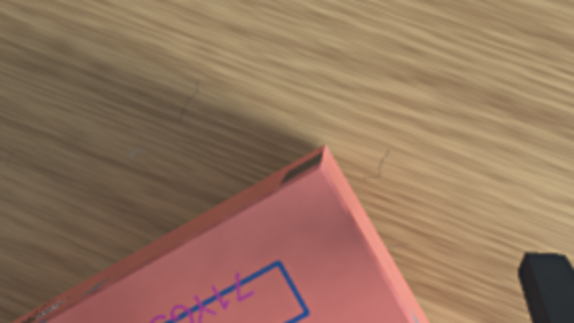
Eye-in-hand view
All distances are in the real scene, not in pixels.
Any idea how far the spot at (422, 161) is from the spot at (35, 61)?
The real-world distance between the spot at (422, 161) and the spot at (35, 61) is approximately 0.100m.

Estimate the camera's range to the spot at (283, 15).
The distance from the camera to the spot at (283, 15) is 0.177m.

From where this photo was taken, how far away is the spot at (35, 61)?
Along the camera's viewing axis, the spot at (35, 61) is 0.183m out.

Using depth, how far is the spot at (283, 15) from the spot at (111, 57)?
The 3D distance between the spot at (283, 15) and the spot at (111, 57) comes to 0.045m.

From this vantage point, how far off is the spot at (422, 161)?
The depth at the spot at (422, 161) is 0.179m.

